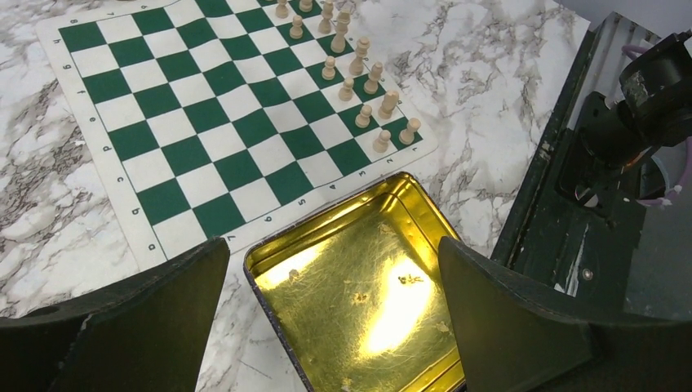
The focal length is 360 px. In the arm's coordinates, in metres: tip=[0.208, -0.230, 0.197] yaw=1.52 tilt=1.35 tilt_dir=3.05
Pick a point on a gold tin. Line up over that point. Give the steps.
Gold tin: pixel (342, 273)
Spot straight below the gripper: (302, 315)
Gap right in the image ≈ 0.034 m
Gap up in the image ≈ 0.039 m
Image right, in the arm's axes = (cos(yaw), sin(yaw)) = (cos(1.52), sin(1.52)) = (0.051, 0.999)
Image up, in the arm's axes = (-sin(yaw), cos(yaw)) = (-0.999, 0.051)
Move = gap right × image right + gap up × image up = 0.034 × (0.051, 0.999) + 0.039 × (-0.999, 0.051) = (-0.037, 0.036) m
New position = tip + move = (0.208, -0.230) + (-0.037, 0.036) = (0.171, -0.194) m
Distance to move = √((-0.037)² + 0.036²) = 0.052 m
Lined up before moving (within 0.02 m)? 0.052 ≥ 0.02, so no
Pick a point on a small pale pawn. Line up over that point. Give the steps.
Small pale pawn: pixel (407, 135)
Spot straight below the gripper: (302, 315)
Gap right in the image ≈ 0.105 m
Gap up in the image ≈ 0.197 m
Image right, in the arm's axes = (cos(yaw), sin(yaw)) = (cos(1.52), sin(1.52)) = (0.051, 0.999)
Image up, in the arm's axes = (-sin(yaw), cos(yaw)) = (-0.999, 0.051)
Move = gap right × image right + gap up × image up = 0.105 × (0.051, 0.999) + 0.197 × (-0.999, 0.051) = (-0.191, 0.115) m
New position = tip + move = (0.208, -0.230) + (-0.191, 0.115) = (0.017, -0.115) m
Distance to move = √((-0.191)² + 0.115²) = 0.223 m
Lined up before moving (within 0.02 m)? 0.223 ≥ 0.02, so no
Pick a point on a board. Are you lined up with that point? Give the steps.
Board: pixel (229, 144)
Spot straight below the gripper: (302, 315)
Gap right in the image ≈ -0.085 m
Gap up in the image ≈ 0.166 m
Image right, in the arm's axes = (cos(yaw), sin(yaw)) = (cos(1.52), sin(1.52)) = (0.051, 0.999)
Image up, in the arm's axes = (-sin(yaw), cos(yaw)) = (-0.999, 0.051)
Move = gap right × image right + gap up × image up = -0.085 × (0.051, 0.999) + 0.166 × (-0.999, 0.051) = (-0.170, -0.076) m
New position = tip + move = (0.208, -0.230) + (-0.170, -0.076) = (0.038, -0.306) m
Distance to move = √((-0.170)² + (-0.076)²) = 0.186 m
Lined up (within 0.02 m)? 0.186 ≥ 0.02, so no
